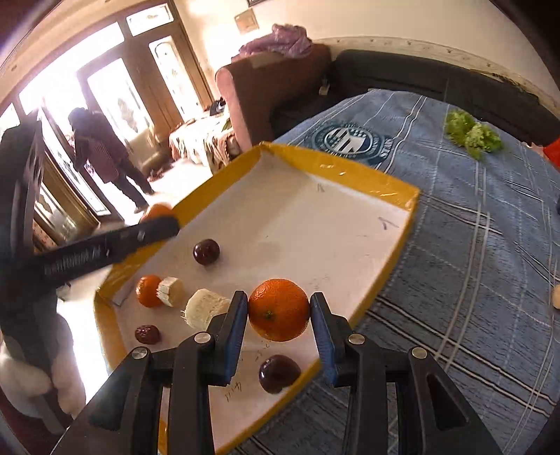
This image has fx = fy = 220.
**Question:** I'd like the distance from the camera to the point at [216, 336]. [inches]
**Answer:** 3.3 in

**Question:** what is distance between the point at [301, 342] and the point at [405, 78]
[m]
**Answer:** 1.537 m

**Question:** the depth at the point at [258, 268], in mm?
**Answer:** 211 mm

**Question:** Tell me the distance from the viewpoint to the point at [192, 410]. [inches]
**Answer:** 1.8 in

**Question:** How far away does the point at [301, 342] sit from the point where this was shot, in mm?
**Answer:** 157 mm

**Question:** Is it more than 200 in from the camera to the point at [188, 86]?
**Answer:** no

